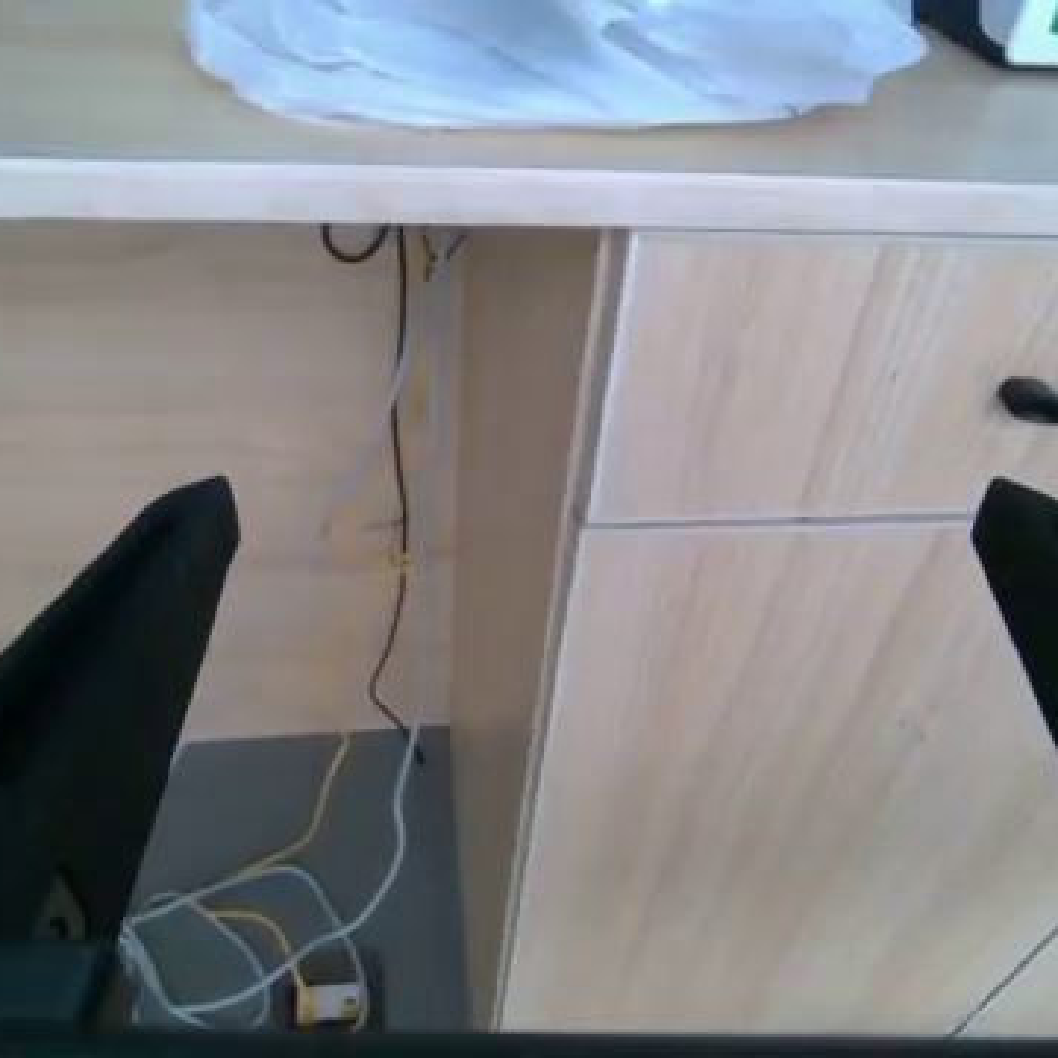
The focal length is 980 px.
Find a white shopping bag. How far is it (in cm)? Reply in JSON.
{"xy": [545, 54], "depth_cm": 28.7}
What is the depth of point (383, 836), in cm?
118.9
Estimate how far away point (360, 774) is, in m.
1.238
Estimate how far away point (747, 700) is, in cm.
49.7
